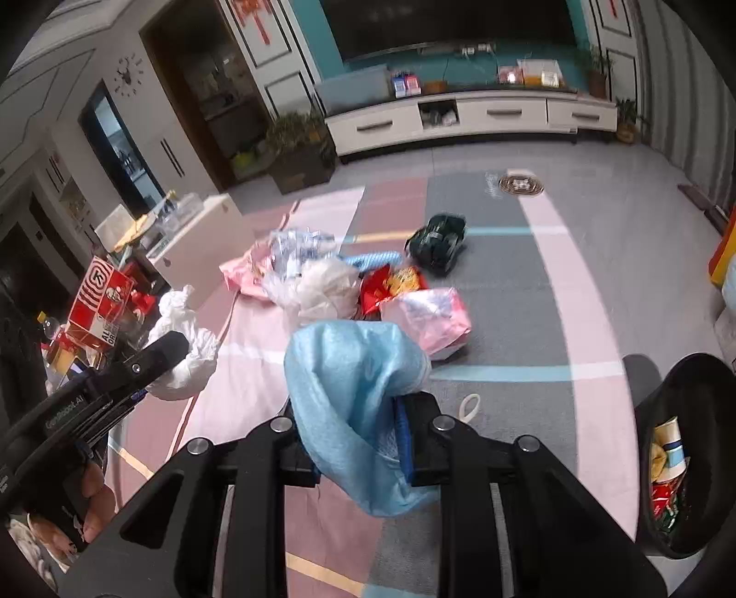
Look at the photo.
which of the blue bag located at (349, 373) and the point at (171, 120) does the camera see from farther away
Reply in plain English.

The point at (171, 120) is further.

How much farther than the point at (519, 248) is the point at (367, 138) from the camera? Reply in plain English.

The point at (367, 138) is farther by 131.9 cm.

How far does the camera sit from the point at (511, 200)? Reply in plain English.

38.1 cm from the camera.

Report the depth value at the point at (265, 198). Reply in plain English.

Roughly 188.6 cm.

What distance is the point at (509, 161) from the camera at? Reply in plain English.

The point at (509, 161) sits about 129.9 cm away.

What's the range from the camera to the point at (263, 335)? Reply in plain English.

The camera is 34.2 cm from the point at (263, 335).

How far apart are the point at (367, 138) and the blue bag located at (349, 373) in real space, point to point? Reply in plain English.

Roughly 187.9 cm.

